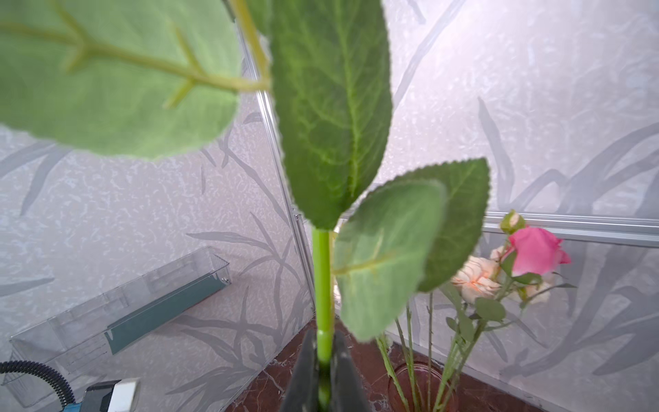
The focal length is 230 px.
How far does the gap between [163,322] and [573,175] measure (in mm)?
785

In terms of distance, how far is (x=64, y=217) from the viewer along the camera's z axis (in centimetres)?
45.2

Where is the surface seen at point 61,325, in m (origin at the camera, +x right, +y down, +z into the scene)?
(-0.506, 0.216, 0.452)

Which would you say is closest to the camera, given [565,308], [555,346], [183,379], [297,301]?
[565,308]

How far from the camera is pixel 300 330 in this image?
2.765ft

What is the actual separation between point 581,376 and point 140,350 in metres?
0.936

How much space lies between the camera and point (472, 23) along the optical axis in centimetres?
38.0

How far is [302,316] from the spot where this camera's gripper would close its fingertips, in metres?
0.894

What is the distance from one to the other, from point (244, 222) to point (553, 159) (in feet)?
2.349

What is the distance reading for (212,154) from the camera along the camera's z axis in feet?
2.123

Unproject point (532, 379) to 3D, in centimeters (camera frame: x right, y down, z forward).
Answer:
(46.4, 35.3, 50.7)

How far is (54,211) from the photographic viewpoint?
441 mm

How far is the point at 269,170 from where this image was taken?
782 mm

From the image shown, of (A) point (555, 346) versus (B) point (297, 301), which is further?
(B) point (297, 301)

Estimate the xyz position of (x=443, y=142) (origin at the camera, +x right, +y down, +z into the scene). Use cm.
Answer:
(24.9, -12.3, 46.9)

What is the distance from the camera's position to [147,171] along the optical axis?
1.780ft

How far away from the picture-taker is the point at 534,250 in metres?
0.245

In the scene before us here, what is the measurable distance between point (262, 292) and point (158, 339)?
29.4 centimetres

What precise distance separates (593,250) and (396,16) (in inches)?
20.21

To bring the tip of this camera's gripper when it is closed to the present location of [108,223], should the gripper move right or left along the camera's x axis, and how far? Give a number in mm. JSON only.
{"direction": "left", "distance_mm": 454}

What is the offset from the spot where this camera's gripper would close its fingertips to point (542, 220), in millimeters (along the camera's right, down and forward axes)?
(368, -31, 289)

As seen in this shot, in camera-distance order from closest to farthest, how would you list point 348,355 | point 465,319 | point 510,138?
point 348,355 → point 465,319 → point 510,138

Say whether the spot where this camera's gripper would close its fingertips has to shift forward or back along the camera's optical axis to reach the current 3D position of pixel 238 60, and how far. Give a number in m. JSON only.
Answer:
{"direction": "back", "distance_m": 0.027}

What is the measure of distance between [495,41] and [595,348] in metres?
0.537

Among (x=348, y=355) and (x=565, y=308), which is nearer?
(x=348, y=355)

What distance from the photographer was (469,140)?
440 mm
